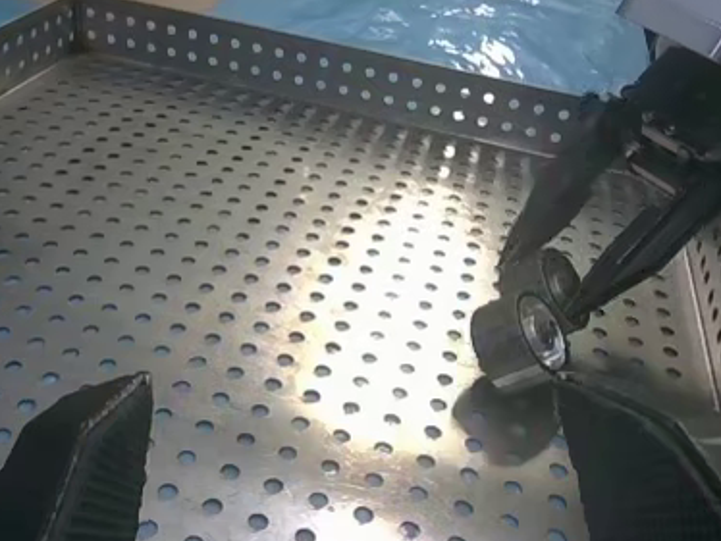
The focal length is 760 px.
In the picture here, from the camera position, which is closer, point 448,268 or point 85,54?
point 448,268

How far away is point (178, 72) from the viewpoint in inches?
20.93

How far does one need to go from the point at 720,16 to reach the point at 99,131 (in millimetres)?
325

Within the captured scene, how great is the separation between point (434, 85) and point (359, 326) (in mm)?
235

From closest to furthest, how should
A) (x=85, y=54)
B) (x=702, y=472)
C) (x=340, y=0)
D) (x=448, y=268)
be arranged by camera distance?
(x=702, y=472) → (x=448, y=268) → (x=85, y=54) → (x=340, y=0)

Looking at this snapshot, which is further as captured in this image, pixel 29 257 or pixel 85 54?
pixel 85 54

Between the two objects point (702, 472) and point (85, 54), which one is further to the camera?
point (85, 54)

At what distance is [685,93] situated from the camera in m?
0.304

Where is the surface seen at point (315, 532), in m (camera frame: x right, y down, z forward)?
(-0.014, 0.082, 0.231)

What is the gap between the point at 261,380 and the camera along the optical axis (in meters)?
0.286

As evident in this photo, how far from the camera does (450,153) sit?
18.86 inches

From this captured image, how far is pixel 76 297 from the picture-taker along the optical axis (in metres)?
0.314

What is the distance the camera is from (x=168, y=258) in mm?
345

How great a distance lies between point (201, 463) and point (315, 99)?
1.075 feet

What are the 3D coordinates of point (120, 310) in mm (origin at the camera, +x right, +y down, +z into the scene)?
(-101, 17, 309)

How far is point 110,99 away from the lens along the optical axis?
483 millimetres

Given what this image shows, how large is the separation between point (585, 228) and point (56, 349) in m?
0.280

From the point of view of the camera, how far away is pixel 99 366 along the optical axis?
0.918 feet

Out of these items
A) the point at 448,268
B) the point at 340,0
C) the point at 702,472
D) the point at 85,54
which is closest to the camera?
the point at 702,472

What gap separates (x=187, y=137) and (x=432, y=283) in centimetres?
18.8

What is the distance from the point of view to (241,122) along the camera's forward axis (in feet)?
1.578

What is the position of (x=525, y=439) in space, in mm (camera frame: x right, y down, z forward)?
(59, 62, 278)

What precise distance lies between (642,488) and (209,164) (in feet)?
1.225
